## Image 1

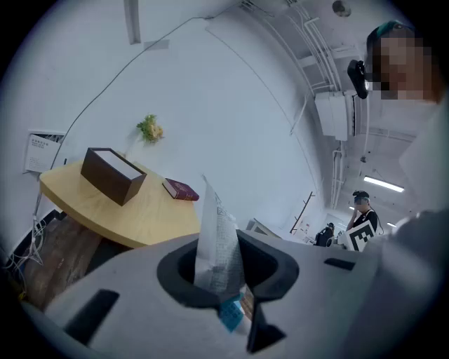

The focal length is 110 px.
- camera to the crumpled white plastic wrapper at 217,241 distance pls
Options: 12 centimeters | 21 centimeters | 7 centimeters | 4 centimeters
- 7 centimeters
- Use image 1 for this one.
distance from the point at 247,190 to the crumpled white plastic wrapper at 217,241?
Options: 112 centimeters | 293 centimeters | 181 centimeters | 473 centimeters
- 112 centimeters
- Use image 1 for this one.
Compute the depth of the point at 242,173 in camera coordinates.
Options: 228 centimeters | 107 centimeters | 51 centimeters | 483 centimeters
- 107 centimeters
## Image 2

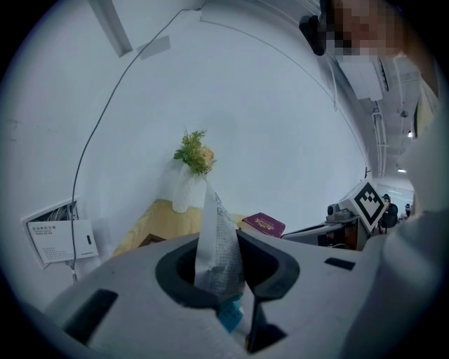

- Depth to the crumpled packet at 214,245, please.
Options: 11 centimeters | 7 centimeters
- 7 centimeters
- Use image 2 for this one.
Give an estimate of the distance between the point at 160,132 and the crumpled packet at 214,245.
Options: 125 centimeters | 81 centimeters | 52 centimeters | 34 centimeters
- 52 centimeters
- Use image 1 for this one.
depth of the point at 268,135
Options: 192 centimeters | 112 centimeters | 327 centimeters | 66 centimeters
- 112 centimeters
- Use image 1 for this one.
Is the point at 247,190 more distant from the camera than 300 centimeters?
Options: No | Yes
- No
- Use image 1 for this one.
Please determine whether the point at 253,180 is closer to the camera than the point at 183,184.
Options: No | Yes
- No
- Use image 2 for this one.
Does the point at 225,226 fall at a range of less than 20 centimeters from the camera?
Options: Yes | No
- Yes
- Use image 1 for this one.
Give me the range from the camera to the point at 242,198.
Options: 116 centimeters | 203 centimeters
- 116 centimeters
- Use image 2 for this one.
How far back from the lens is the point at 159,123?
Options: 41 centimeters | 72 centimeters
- 41 centimeters
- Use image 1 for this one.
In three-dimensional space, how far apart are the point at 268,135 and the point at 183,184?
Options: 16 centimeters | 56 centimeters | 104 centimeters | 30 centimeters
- 104 centimeters
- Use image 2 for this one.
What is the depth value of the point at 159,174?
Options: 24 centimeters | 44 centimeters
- 44 centimeters
